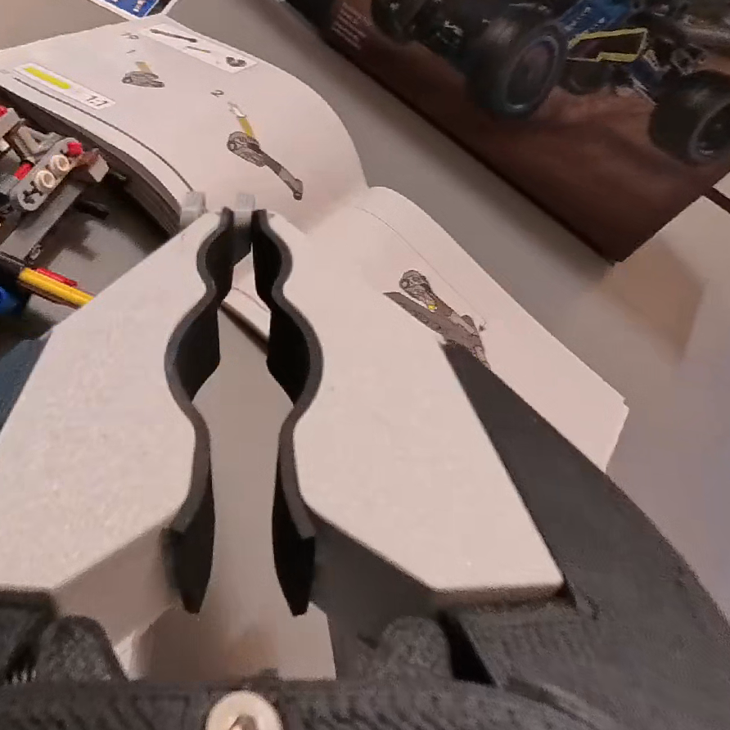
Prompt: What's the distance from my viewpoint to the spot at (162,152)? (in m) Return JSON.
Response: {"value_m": 0.199}

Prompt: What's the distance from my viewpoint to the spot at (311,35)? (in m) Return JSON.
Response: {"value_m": 0.333}

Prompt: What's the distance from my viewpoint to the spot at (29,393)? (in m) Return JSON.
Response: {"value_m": 0.080}

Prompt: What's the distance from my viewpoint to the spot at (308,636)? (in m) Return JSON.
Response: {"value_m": 0.173}

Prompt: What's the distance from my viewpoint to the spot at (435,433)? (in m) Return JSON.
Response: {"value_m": 0.085}

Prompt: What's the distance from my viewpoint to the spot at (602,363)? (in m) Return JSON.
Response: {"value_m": 0.292}

